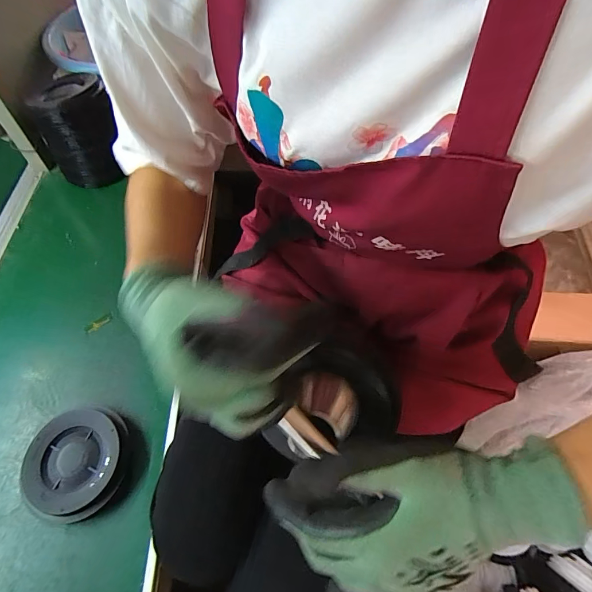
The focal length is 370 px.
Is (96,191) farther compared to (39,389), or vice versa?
(96,191)

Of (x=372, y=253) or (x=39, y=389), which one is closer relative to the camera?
(x=372, y=253)

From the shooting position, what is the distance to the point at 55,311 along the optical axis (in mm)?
541

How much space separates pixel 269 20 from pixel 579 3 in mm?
142

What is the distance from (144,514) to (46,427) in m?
0.156

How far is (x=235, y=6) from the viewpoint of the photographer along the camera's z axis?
210mm

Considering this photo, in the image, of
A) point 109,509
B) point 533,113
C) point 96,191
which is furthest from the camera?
point 96,191

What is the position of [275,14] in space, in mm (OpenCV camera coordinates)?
(-13, -157, 205)

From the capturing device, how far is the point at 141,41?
244 mm

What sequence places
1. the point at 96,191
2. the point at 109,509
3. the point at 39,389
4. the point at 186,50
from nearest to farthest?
the point at 186,50 → the point at 109,509 → the point at 39,389 → the point at 96,191

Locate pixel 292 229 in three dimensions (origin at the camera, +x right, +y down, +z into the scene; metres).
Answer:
(-0.007, -0.079, 0.442)

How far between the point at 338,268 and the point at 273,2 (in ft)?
0.816

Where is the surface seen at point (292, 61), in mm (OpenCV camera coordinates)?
(-3, -136, 214)

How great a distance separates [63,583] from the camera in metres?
0.363

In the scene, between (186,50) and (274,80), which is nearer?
(274,80)

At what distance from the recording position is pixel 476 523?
21.3cm

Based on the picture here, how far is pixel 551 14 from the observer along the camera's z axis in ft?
0.521

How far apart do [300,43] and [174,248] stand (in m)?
0.174

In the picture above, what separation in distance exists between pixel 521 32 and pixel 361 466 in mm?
220

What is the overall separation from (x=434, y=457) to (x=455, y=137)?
17.6cm

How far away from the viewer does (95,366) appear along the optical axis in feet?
1.577

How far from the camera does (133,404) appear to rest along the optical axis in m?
0.450

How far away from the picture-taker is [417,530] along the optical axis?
0.712ft
